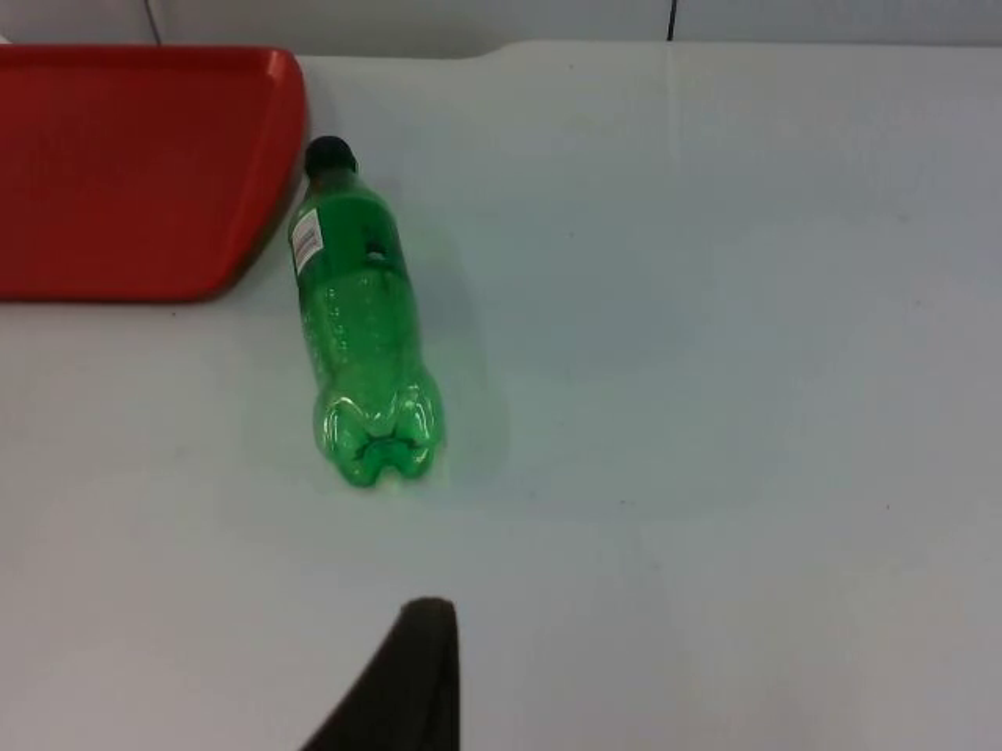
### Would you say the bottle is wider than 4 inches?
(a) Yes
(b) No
b

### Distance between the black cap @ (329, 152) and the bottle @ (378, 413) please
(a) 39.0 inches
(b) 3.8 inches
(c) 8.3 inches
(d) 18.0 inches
c

